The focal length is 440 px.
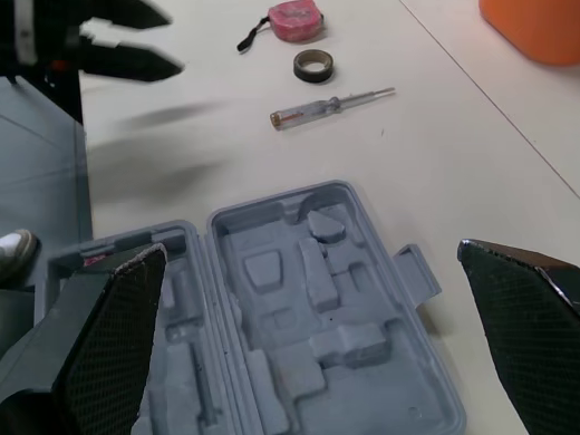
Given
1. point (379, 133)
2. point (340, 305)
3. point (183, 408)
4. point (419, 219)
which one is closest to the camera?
point (183, 408)

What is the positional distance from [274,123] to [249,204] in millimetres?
111

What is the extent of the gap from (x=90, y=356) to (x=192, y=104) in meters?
0.413

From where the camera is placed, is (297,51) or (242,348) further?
(297,51)

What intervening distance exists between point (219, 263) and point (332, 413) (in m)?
0.126

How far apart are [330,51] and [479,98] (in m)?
0.167

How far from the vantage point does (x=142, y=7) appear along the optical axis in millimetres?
383

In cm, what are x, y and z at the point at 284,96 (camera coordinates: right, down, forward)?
(-0.6, -12.4, 45.1)

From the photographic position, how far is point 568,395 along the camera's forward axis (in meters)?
0.068

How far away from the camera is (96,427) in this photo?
0.062m

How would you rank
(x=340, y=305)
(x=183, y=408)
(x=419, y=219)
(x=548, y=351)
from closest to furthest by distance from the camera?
1. (x=548, y=351)
2. (x=183, y=408)
3. (x=340, y=305)
4. (x=419, y=219)

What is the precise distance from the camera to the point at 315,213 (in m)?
0.353

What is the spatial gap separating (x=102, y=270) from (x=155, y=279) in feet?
0.064

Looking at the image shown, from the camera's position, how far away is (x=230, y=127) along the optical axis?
0.424 metres

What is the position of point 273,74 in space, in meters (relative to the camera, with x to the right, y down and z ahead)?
(-0.018, -0.154, 0.472)

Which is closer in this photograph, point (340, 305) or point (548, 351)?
point (548, 351)

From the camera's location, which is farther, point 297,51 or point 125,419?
point 297,51

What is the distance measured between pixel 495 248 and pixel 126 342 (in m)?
0.074

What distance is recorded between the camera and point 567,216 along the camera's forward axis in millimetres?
365

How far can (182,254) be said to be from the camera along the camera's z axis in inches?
13.23

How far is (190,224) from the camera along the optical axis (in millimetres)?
335

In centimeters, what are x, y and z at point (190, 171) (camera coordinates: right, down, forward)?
(-9.0, -4.2, 39.4)

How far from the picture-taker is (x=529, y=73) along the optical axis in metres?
0.479
